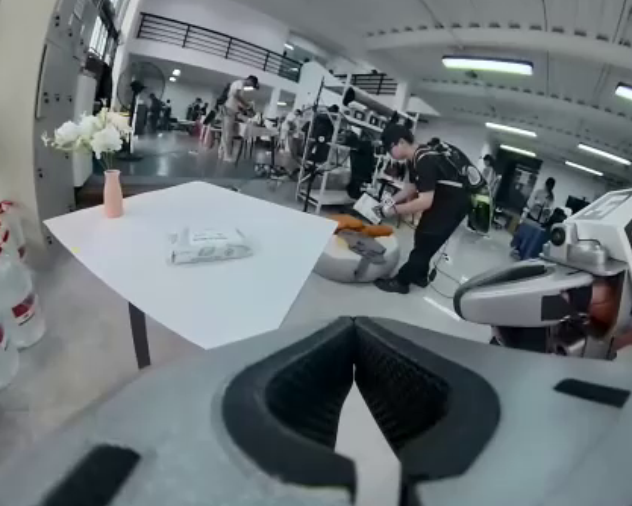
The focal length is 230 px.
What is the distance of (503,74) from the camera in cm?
217.6

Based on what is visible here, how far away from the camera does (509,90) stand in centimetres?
251.4

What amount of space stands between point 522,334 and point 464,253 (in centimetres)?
338.6

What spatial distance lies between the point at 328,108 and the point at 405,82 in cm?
213.3

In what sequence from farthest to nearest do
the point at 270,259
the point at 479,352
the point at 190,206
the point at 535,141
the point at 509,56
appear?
the point at 535,141 → the point at 509,56 → the point at 190,206 → the point at 270,259 → the point at 479,352

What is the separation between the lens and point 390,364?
0.08 metres

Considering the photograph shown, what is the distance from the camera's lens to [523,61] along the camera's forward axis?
51.84 inches

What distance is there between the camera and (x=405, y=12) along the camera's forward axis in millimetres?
1701

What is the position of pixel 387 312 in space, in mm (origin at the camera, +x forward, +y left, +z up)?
(1703, -528, -469)

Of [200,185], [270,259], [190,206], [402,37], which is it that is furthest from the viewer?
[402,37]

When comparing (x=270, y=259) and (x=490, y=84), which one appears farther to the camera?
(x=490, y=84)

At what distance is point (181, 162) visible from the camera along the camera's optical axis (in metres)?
3.27

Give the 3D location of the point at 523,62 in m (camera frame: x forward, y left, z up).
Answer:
(1.320, -2.249, 1.996)

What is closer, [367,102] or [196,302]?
[196,302]

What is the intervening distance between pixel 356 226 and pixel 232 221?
5.467ft

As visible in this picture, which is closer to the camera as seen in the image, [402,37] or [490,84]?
[402,37]

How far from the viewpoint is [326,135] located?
3.10 m

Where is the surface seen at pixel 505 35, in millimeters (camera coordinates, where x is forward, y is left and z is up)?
(1265, -2052, 2324)

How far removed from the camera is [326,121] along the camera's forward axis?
10.003 feet

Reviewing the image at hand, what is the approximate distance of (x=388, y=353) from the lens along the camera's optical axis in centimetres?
8.6

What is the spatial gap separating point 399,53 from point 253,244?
4.11m

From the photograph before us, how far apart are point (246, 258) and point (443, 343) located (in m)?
0.56

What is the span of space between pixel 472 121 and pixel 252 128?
4.45 m
